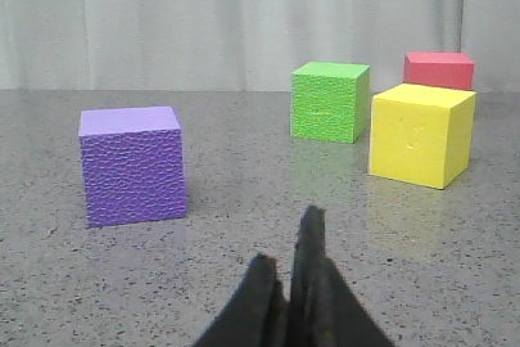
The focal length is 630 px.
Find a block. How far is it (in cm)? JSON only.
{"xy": [131, 145], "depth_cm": 38.1}
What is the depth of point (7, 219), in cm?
40.3
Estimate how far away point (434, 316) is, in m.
0.301
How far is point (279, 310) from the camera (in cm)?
11.2
